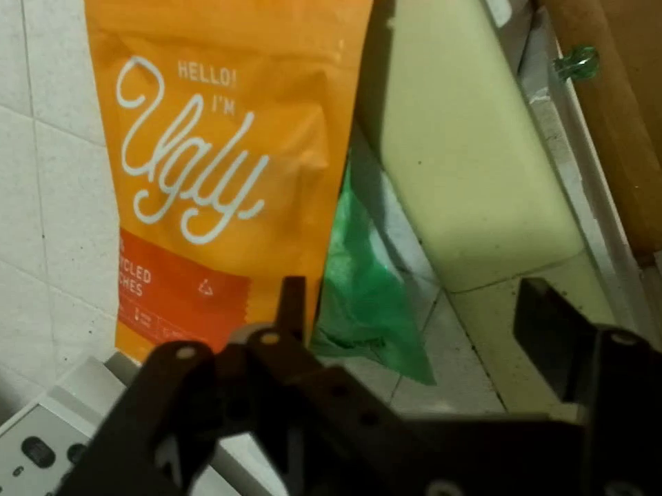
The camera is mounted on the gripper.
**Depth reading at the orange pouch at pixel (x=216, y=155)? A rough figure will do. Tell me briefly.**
Its depth is about 19 centimeters.

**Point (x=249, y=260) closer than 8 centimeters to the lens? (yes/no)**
No

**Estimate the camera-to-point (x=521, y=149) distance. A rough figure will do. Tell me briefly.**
Estimated at 18 centimeters.

